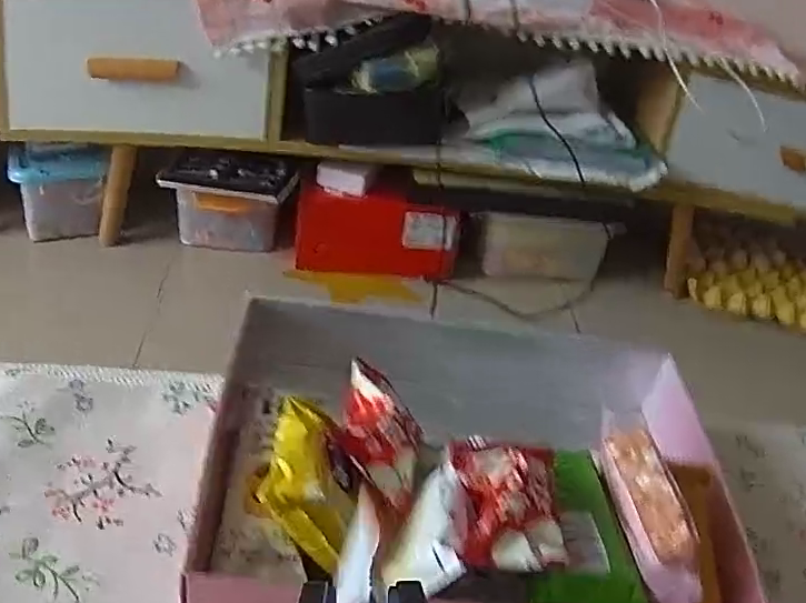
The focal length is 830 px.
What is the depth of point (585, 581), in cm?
33.1
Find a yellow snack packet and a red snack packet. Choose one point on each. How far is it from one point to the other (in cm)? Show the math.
Yellow snack packet: pixel (307, 483), depth: about 33.9 cm
Red snack packet: pixel (510, 483), depth: about 33.6 cm
Gap in the image plane: about 8.4 cm
Depth gap = 33.9 - 33.6 = 0.3 cm
Distance = sqrt(gap in the image plane^2 + depth gap^2) = sqrt(8.4^2 + 0.3^2) = 8.4 cm
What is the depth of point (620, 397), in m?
0.485
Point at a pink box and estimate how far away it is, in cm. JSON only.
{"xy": [535, 388], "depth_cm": 48.2}
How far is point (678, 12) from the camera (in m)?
0.984
